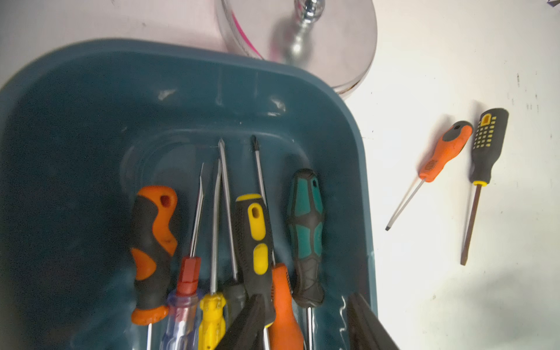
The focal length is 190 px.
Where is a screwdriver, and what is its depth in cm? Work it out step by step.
Location: (493, 123)
Endpoints: (462, 264), (495, 108)
Apparent span = √((495 − 462)² + (264 − 108)²) = 159 px
True span ≈ 19.7 cm
Distance from the camera = focal length × true span ÷ apparent span = 190 × 19.7 ÷ 159 = 23.5 cm
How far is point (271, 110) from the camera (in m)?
0.14
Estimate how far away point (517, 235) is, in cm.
28.2
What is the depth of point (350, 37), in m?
0.19
